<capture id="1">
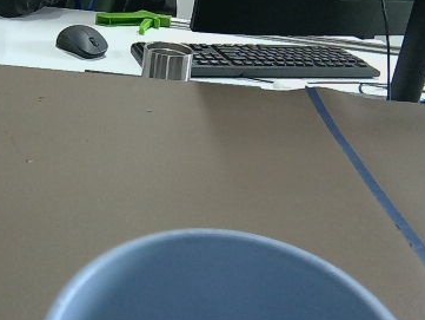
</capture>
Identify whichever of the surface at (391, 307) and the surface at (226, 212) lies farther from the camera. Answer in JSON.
{"result": "surface at (226, 212)"}
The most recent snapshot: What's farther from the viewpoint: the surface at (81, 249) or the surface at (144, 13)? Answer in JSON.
{"result": "surface at (144, 13)"}
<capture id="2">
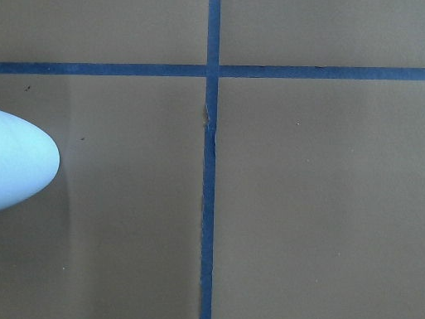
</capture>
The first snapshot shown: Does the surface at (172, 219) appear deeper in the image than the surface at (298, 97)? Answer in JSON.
{"result": false}
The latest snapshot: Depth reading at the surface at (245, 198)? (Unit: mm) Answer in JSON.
{"result_mm": 323}
